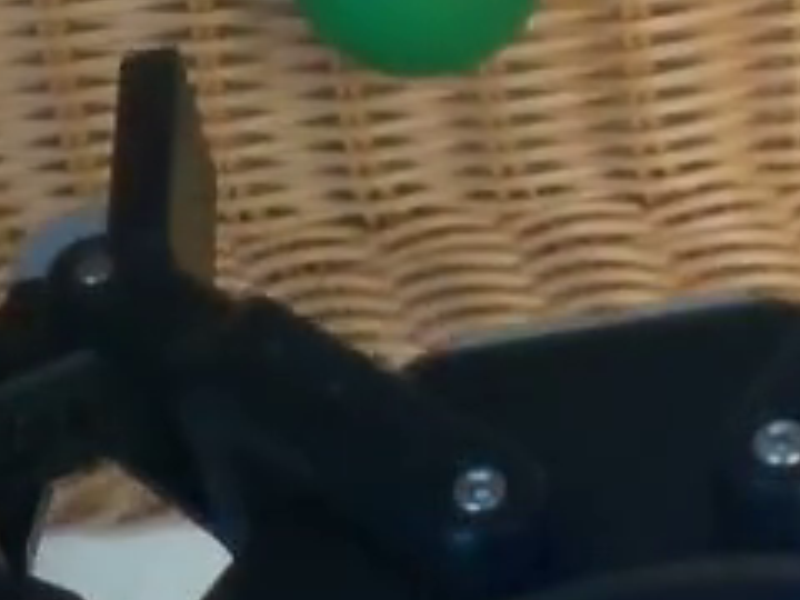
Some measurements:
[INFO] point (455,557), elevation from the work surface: 233 mm
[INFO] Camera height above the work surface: 340 mm
